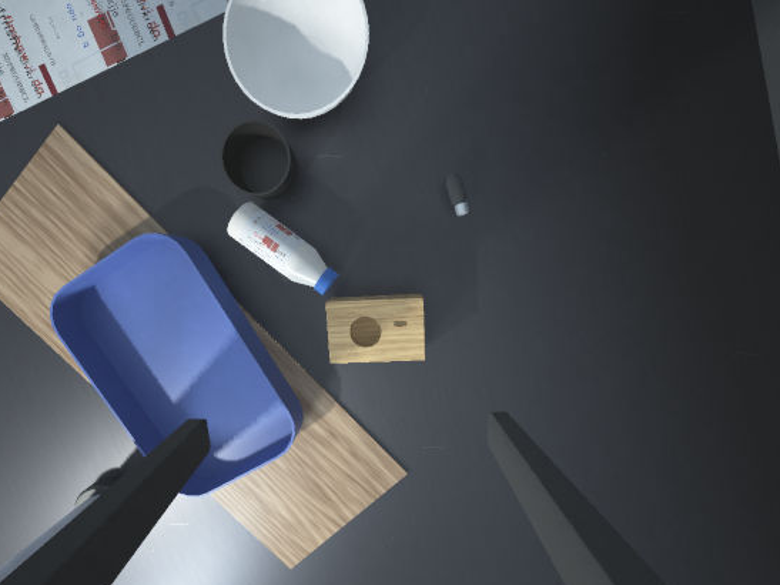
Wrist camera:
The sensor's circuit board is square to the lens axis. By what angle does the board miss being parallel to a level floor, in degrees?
5
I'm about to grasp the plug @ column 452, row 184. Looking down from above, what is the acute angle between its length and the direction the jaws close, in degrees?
73
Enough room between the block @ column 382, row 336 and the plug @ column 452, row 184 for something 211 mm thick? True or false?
false
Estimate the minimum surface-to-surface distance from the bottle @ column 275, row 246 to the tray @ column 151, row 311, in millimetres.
47
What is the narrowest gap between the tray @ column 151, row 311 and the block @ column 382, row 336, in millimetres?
74
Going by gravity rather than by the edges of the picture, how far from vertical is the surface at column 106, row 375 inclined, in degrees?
0
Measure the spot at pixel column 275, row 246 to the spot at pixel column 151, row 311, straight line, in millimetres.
196
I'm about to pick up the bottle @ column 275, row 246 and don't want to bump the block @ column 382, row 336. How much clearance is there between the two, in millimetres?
8
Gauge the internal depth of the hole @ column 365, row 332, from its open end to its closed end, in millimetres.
17
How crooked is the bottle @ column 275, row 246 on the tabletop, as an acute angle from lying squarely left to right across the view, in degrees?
37
